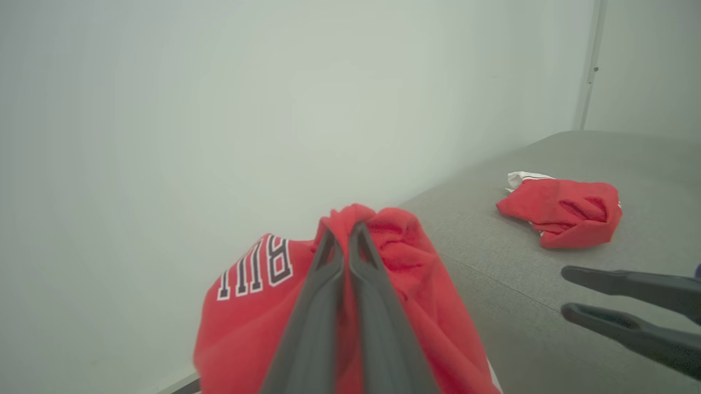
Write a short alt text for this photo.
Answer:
A gripper holds up a piece of red fabric with white-outlined dark lettering above a grey surface beside a pale wall.
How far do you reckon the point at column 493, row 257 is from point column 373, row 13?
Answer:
57.4 cm
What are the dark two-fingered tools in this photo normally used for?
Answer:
Gripping and picking things up
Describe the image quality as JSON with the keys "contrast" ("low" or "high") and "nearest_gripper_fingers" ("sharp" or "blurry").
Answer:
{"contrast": "low", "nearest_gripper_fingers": "blurry"}
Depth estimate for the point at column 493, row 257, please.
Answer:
43.5 cm
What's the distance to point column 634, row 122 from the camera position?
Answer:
134.2 cm
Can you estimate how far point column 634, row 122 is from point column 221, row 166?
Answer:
198.1 cm
